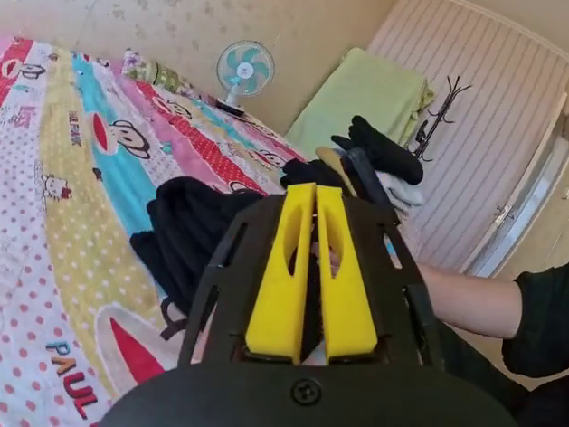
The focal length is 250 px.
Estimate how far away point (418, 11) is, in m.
2.105
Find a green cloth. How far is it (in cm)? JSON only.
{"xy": [388, 95], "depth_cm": 197.3}
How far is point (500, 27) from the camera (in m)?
1.793
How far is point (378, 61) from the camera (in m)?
2.043
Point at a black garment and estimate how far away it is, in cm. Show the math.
Location: (383, 153)
Endpoints: (348, 130), (420, 182)
Span in the image = sqrt((420 - 348)**2 + (182 - 130)**2) = 89 px
Real span ~ 29.4 cm
Distance from the camera = focal length * real span / span in the image = 250 * 29.4 / 89 = 82.6 cm
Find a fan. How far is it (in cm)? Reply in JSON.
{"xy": [243, 68], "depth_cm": 133.2}
